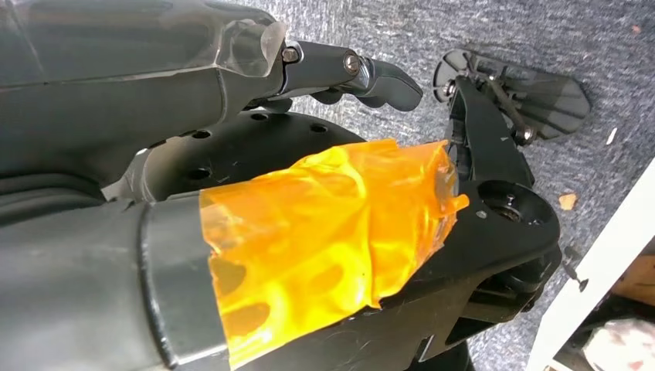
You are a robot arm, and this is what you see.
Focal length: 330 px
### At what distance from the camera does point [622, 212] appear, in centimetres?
39 cm

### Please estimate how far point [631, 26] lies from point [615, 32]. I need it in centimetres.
1 cm

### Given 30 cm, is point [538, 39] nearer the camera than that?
nope

